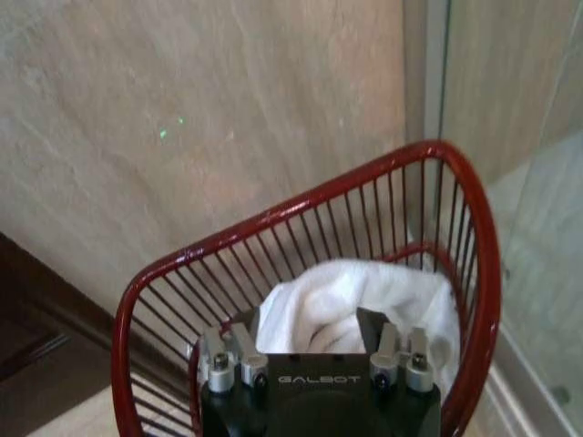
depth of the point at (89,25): 26.9 centimeters
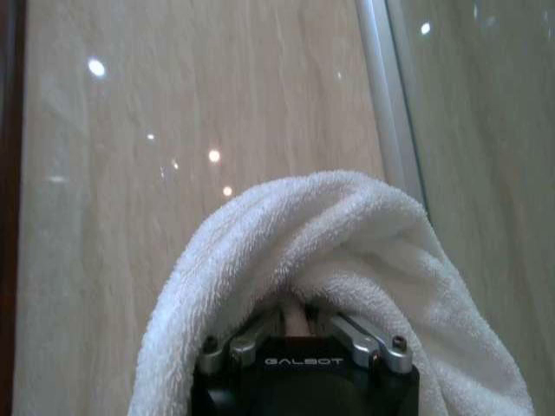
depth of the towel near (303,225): 14.6 centimeters
